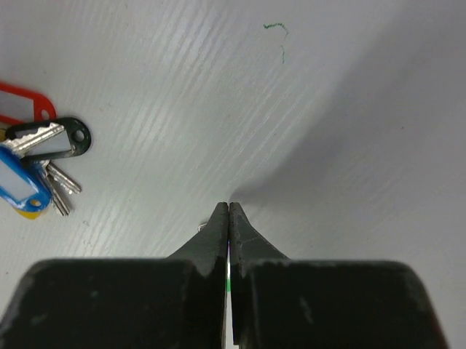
From the camera's view, does the red tag seen at (22, 105) add to the count of things on the gripper's right side?
Answer:
no
If the picture were flipped upside down, would the blue-tagged key seen at (23, 189) be below the red tag seen at (22, 105)?
Answer:
no
Which way should the blue-tagged key seen at (23, 189) be pushed to move it toward the nearest side edge of the photo, left or right?
Answer:
left
Should the camera pan left to bring the red tag seen at (22, 105) to the centre of the shot?
Answer:
yes
